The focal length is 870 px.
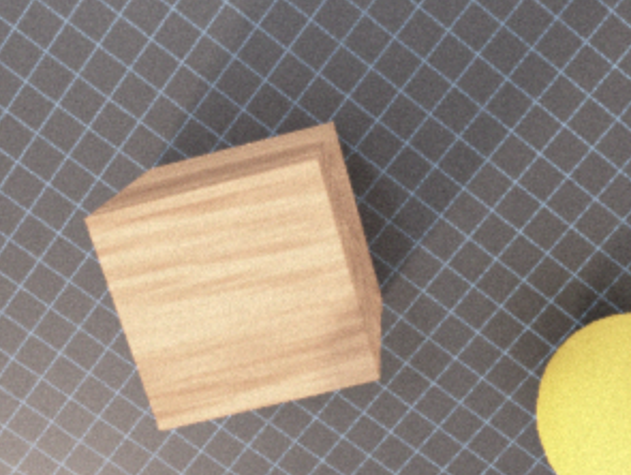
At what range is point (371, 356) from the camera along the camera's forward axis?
159mm

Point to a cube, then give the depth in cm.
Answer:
[242, 277], 15.7 cm

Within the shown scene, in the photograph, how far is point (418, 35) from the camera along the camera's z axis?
0.18m

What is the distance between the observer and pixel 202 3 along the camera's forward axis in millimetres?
186

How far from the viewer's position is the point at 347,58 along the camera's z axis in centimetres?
18.6
